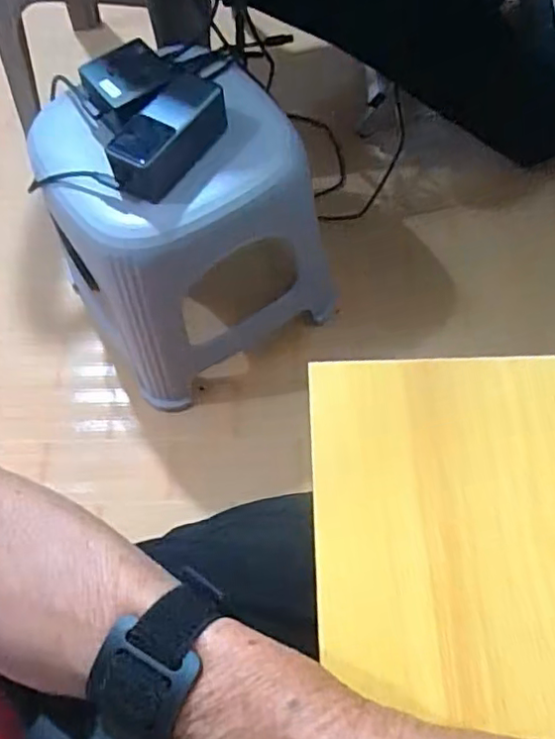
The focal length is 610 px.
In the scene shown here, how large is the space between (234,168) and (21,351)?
17.56 inches

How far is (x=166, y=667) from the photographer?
202mm

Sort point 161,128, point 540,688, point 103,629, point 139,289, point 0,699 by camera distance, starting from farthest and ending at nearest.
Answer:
point 139,289 → point 161,128 → point 0,699 → point 540,688 → point 103,629

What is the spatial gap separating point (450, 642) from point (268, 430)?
1.819ft

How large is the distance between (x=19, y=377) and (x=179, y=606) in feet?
2.305

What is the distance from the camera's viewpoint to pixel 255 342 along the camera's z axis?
794 mm

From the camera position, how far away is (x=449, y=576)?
0.256 metres

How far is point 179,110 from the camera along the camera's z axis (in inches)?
23.15

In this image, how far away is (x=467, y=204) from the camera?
0.951m

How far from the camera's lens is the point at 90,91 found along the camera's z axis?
24.72 inches

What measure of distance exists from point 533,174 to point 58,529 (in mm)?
910

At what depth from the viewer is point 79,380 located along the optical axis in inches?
33.12

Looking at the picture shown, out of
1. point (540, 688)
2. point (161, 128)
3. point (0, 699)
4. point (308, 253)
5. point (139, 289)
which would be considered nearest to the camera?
point (540, 688)

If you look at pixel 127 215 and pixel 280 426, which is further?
pixel 280 426

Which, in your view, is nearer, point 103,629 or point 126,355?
point 103,629

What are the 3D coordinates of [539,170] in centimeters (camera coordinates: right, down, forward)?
(39.6, -30.1, 92.0)

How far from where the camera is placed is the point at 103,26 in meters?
1.248

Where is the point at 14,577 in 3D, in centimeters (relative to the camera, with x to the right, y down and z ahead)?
(-9.8, 7.7, 22.4)

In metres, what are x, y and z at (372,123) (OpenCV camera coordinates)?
(0.156, -0.407, 1.001)

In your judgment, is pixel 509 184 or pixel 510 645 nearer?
pixel 510 645

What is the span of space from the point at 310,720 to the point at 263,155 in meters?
0.551

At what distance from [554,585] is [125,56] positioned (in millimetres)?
636

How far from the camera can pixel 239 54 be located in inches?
27.61
